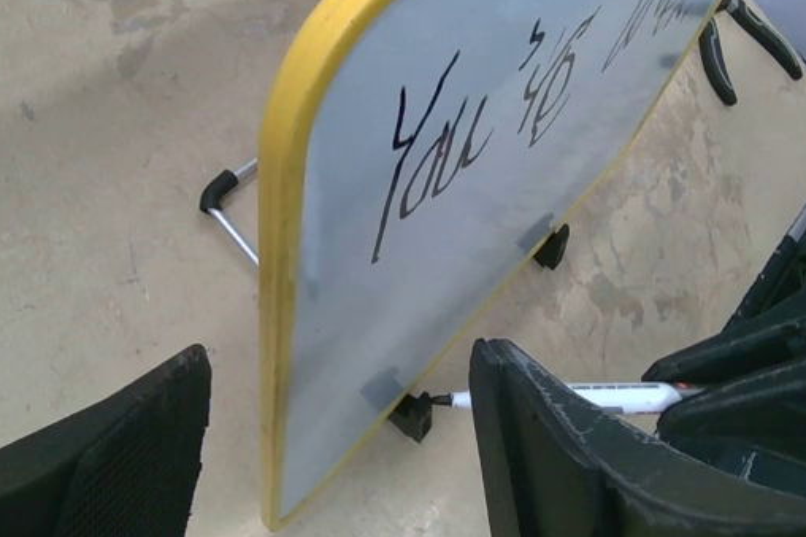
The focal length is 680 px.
In screen terms, is the whiteboard located at column 487, row 51 up or down from the marker located at column 622, row 396? Up
In camera depth, does carrying the marker located at column 622, row 396 to the whiteboard located at column 487, row 51 take it farther from the lens or closer to the lens? Closer
right or left: the whiteboard located at column 487, row 51 position relative to gripper in the photo? Right
Relative to the whiteboard located at column 487, row 51, is the marker located at column 622, row 396 on the left or the right in the image? Right
